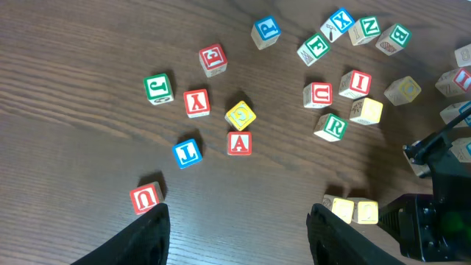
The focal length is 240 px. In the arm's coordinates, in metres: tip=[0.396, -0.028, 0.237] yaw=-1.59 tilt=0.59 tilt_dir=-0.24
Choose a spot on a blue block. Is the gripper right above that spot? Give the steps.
Blue block: at (187, 154)
Going straight down, the gripper lands at: (211, 176)
Offset right in the picture: about -0.032 m
Offset up in the picture: about 0.030 m
Picture right, in the arm's axes = (cos(yaw), sin(yaw)) = (cos(-1.59), sin(-1.59)) = (-0.019, -1.000)
Picture up, in the arm's axes = (-sin(yaw), cos(yaw)) = (1.000, -0.019)
Move = offset right * picture right + offset up * picture up = -0.032 * (-0.019, -1.000) + 0.030 * (1.000, -0.019) = (0.031, 0.031) m
Goal = tip + move = (0.396, -0.028) + (0.031, 0.031) = (0.427, 0.003) m
Length of the move = sqrt(0.031^2 + 0.031^2) = 0.044 m
Lined up (within 0.02 m)? 0.044 >= 0.02, so no
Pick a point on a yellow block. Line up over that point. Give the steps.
Yellow block: at (241, 116)
Going straight down, the gripper lands at: (211, 176)
Offset right in the picture: about 0.036 m
Offset up in the picture: about 0.081 m
Picture right, in the arm's axes = (cos(yaw), sin(yaw)) = (cos(-1.59), sin(-1.59)) = (-0.019, -1.000)
Picture up, in the arm's axes = (-sin(yaw), cos(yaw)) = (1.000, -0.019)
Move = offset right * picture right + offset up * picture up = 0.036 * (-0.019, -1.000) + 0.081 * (1.000, -0.019) = (0.080, -0.038) m
Goal = tip + move = (0.396, -0.028) + (0.080, -0.038) = (0.476, -0.066) m
Length of the move = sqrt(0.080^2 + (-0.038)^2) = 0.089 m
Lined up already (within 0.02 m)? 0.089 >= 0.02, so no
